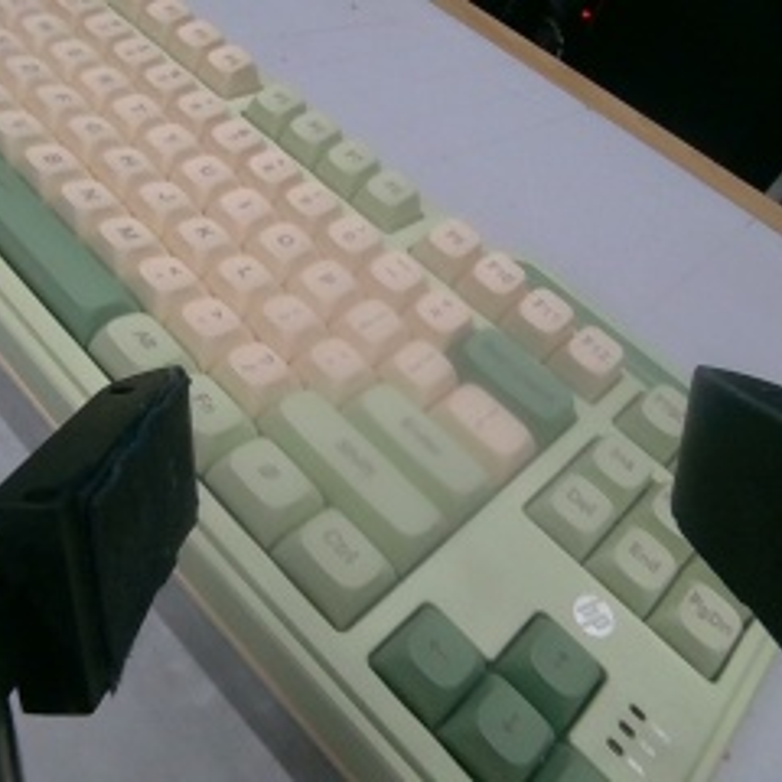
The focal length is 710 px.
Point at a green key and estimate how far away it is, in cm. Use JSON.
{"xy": [425, 659], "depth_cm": 14.1}
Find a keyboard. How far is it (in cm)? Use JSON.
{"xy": [444, 575], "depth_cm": 16.1}
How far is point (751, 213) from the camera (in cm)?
41.6
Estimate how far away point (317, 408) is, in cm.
17.3
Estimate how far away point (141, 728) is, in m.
0.144
